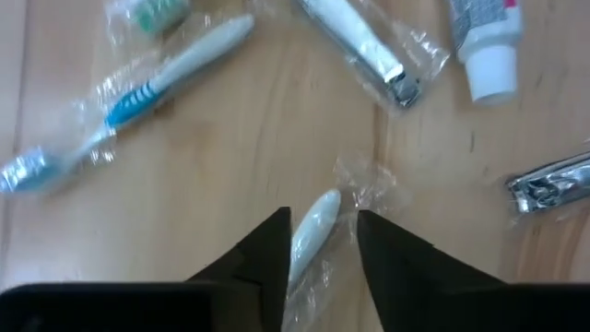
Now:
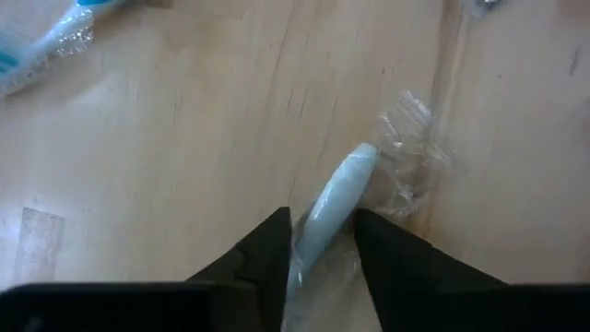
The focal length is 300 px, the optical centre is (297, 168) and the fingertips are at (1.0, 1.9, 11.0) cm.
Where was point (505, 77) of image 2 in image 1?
[424, 155]
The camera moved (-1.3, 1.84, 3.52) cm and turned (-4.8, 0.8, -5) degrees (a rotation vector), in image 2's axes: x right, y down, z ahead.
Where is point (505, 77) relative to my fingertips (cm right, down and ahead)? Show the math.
Same point in image 1: (424, 155)
Lens distortion: small
With the camera's turn undone = (424, 155) rotated by (4.8, -0.8, 5) degrees = (422, 141)
Shift in x = 422 - 505 = -83 px
Pixels from centre = 422 - 297 = 125 px
Depth = (focal length · move right - pixels from centre · move ahead) / shift = (300 · (-1.3) - 125 · 3.52) / (-83) = (-390 - 440) / (-83) = -830 / (-83) = 10.0 cm
Right of the camera = (x - centre x) · depth / focal length = (505 - 297) · 10.0 / 300 = 6.9 cm
Down from the camera = (y - centre y) · depth / focal length = (77 - 168) · 10.0 / 300 = -3.0 cm
Offset = (right, down, depth) - fingertips = (6.9, -3.0, 10.0) - (1.0, 1.9, 11.0) = (5.9, -4.9, -1.0) cm
Is that point where the fingertips would close? no
